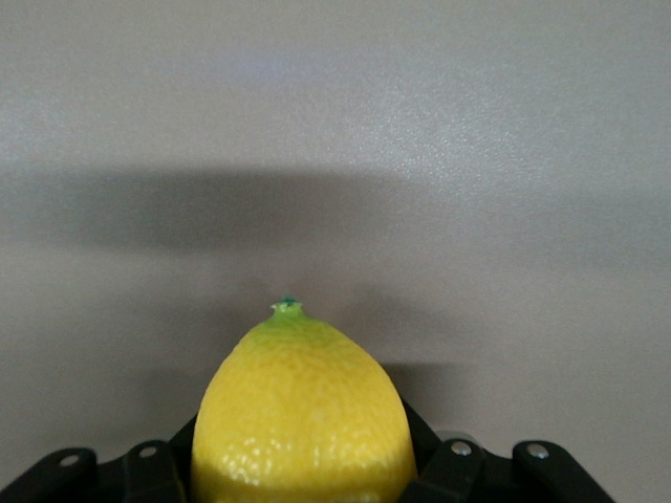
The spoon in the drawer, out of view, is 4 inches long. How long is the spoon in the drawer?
4 inches
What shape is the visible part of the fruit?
A rounded dome with a narrow tip
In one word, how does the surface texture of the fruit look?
Bumpy
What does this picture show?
A yellow lemon with a greenish tip sits between the black fingers of a gripper, in front of a plain grey surface.
How far is the surface at x=437, y=253 from the lemon @ x=302, y=414 (cm)?
8.0 cm
